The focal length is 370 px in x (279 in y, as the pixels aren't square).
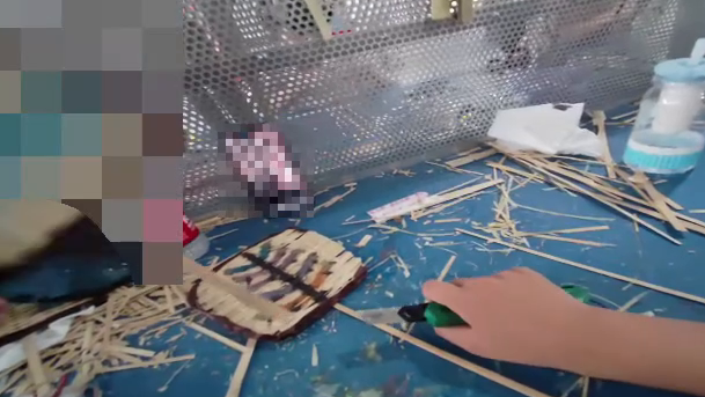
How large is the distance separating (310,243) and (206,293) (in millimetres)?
131

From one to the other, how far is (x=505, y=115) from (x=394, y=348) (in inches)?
18.04

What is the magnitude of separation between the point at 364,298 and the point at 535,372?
6.61 inches

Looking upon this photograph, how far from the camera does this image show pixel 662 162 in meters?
0.431

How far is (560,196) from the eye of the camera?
16.73 inches

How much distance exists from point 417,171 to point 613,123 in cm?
36.1

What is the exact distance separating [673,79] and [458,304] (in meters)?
0.393

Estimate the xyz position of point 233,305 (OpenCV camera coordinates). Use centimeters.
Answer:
(-11.8, 14.4, 39.2)

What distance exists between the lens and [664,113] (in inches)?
14.98

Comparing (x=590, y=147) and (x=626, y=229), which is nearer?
(x=626, y=229)

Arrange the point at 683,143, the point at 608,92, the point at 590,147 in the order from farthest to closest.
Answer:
the point at 608,92 > the point at 590,147 > the point at 683,143

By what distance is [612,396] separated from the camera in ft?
0.726

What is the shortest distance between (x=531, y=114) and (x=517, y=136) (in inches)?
1.87

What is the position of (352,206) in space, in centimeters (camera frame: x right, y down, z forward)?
(0.3, 1.6, 53.3)

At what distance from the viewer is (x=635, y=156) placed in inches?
17.62

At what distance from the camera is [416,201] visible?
1.592 ft

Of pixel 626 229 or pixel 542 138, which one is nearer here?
pixel 626 229

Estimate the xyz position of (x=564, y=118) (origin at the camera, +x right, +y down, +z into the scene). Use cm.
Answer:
(31.4, -15.7, 50.5)

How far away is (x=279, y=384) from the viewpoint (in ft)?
0.993

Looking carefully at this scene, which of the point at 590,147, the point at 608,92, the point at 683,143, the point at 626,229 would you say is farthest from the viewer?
the point at 608,92

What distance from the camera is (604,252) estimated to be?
0.329 m

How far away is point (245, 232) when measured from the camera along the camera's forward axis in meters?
0.533
